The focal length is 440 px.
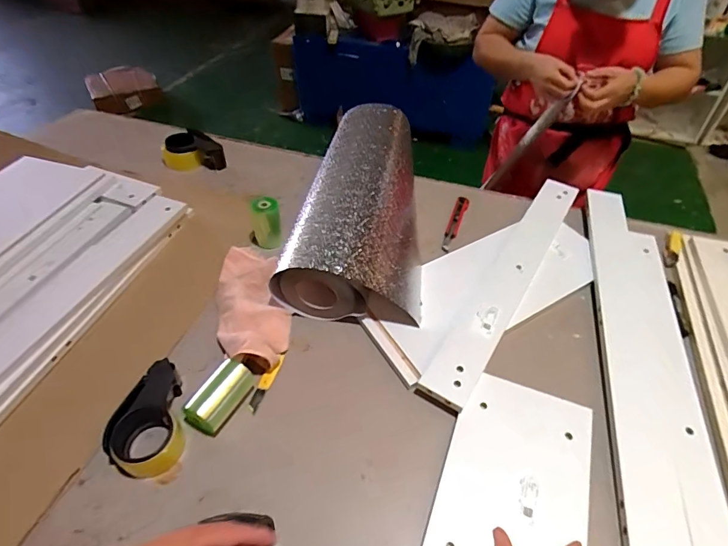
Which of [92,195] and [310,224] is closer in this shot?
[310,224]

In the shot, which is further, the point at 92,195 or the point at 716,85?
the point at 716,85

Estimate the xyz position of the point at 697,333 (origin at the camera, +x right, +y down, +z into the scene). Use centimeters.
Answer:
(57.7, 10.4, 74.3)

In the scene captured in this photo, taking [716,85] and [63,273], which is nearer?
[63,273]

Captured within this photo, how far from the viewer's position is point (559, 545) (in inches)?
20.77

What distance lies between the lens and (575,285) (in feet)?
2.69

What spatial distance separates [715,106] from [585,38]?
1.87m

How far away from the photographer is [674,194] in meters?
2.02

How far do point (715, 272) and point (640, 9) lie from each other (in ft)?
1.85

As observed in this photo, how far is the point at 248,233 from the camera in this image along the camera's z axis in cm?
92.6

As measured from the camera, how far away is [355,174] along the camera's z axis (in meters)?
0.86

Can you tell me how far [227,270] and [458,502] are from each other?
0.55 m

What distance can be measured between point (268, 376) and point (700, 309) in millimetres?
765

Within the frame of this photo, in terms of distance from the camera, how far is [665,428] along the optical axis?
24.83 inches

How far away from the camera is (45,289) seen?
749 mm

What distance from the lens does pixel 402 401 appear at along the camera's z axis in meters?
0.67

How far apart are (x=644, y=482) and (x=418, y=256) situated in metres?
0.49

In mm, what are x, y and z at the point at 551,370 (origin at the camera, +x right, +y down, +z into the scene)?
(305, 159, 702)

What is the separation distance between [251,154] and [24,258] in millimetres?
494

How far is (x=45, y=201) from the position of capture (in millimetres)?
914

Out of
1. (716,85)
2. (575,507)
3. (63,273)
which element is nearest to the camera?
(575,507)

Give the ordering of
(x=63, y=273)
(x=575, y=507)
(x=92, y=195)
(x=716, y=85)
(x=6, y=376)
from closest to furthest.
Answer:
(x=575, y=507)
(x=6, y=376)
(x=63, y=273)
(x=92, y=195)
(x=716, y=85)

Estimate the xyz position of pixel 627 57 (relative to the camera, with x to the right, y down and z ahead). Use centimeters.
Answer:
(56.4, -46.0, 91.3)
